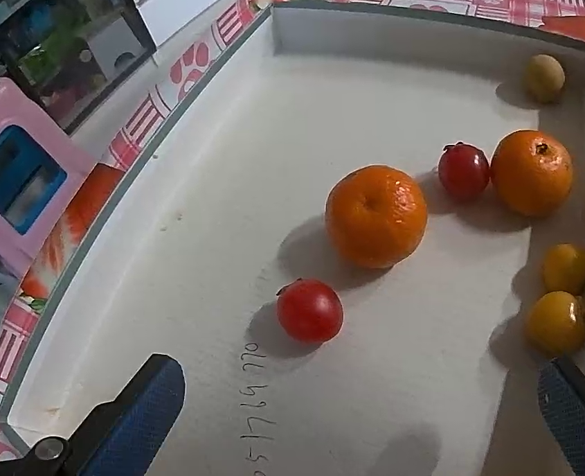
- point (400, 177) vs the shallow white tray at pixel (217, 192) nearer camera: point (400, 177)
- the pink stool at pixel (9, 178) observed depth: 0.827 metres
- further back: the brownish fruit at pixel (543, 77) or point (454, 46): point (454, 46)
- point (440, 20)/point (422, 265) closer to camera: point (422, 265)
- spatial distance the pink stool at pixel (9, 178) to the shallow white tray at pixel (217, 192): 0.878 metres
